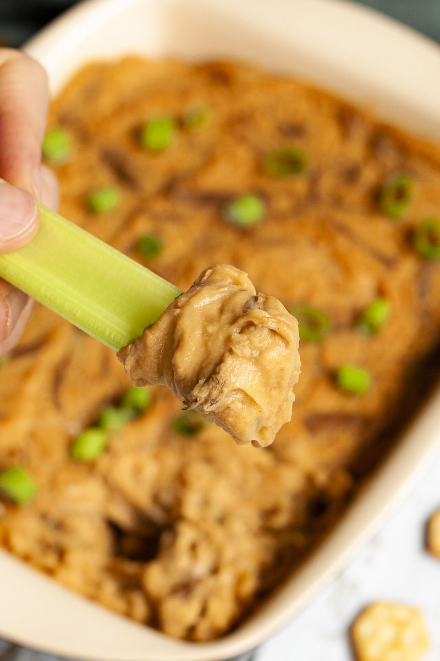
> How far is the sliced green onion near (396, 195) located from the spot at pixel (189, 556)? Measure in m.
~0.104 metres
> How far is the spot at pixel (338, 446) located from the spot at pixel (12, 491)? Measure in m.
~0.074 metres
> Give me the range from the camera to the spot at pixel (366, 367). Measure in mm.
~232 millimetres
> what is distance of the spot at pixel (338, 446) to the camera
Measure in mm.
~225 millimetres
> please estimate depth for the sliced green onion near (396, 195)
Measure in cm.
~24.7 centimetres
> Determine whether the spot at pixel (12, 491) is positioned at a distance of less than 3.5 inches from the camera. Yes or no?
no
